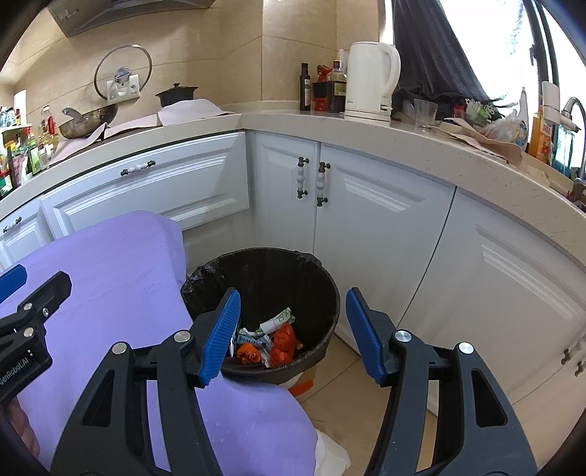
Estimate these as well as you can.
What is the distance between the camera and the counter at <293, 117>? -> 51.8 centimetres
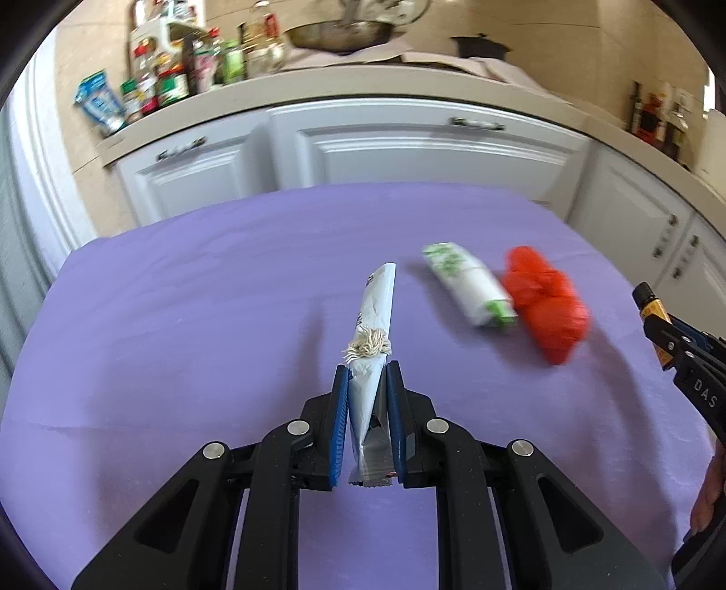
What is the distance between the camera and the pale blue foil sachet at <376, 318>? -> 13.1 centimetres
